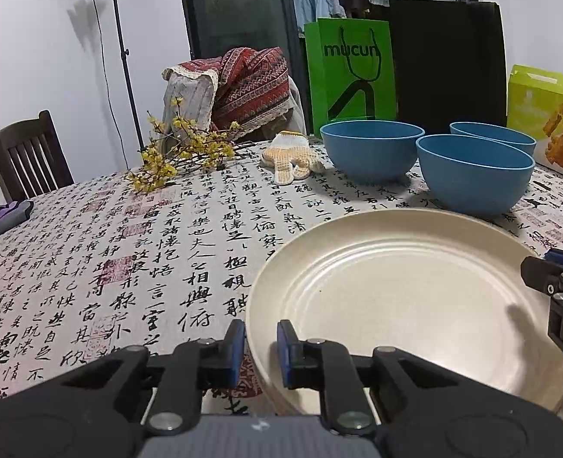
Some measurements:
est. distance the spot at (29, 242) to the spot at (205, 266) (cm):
35.3
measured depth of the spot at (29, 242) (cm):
40.7
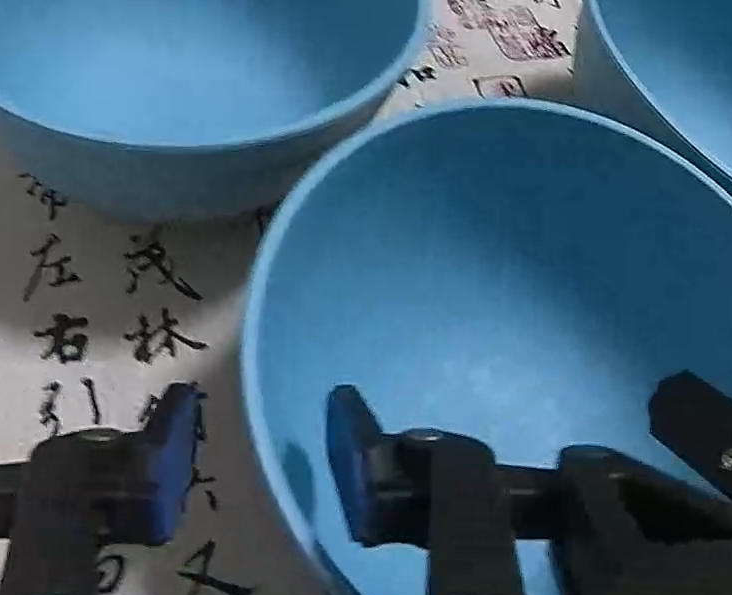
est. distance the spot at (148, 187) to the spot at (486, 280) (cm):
10.3
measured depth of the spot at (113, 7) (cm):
25.9
